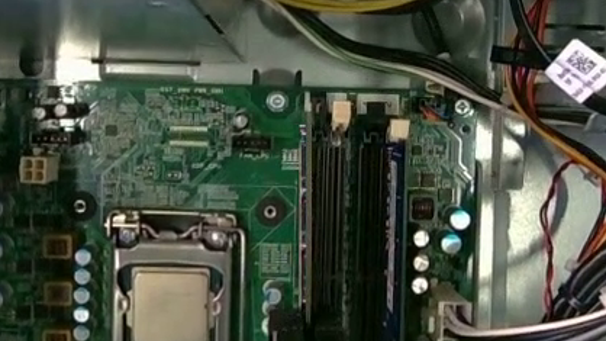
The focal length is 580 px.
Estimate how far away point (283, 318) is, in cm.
14.7
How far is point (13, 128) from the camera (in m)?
0.227
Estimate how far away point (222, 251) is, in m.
0.222
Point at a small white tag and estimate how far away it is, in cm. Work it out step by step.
Pixel: (580, 71)
Edges: (560, 54), (602, 88)
Span in pixels = sqrt((602 - 560)^2 + (88 - 54)^2) = 54 px
Physical span: about 1.4 cm
Depth = focal length * physical span / span in pixels = 580 * 1.4 / 54 = 15.0 cm
